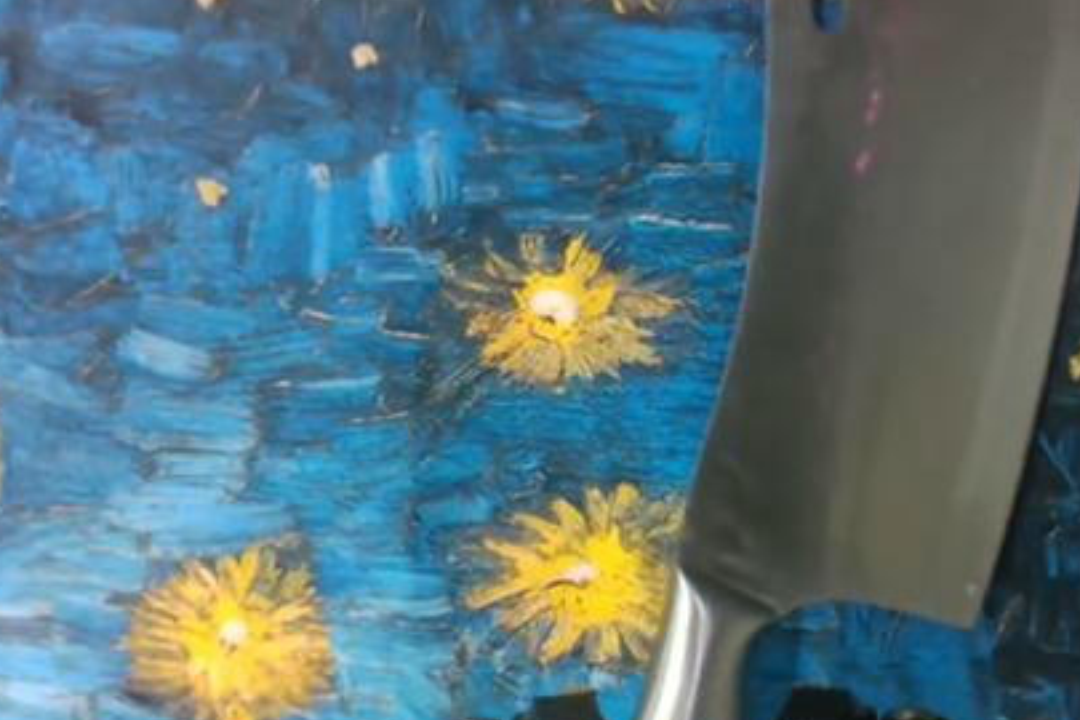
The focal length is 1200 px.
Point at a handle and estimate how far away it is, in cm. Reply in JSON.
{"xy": [686, 668], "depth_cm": 30.2}
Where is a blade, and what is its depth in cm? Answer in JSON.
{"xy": [905, 281], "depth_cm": 30.9}
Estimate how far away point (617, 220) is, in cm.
30.9
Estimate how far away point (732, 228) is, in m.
0.310
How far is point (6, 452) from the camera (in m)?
0.308
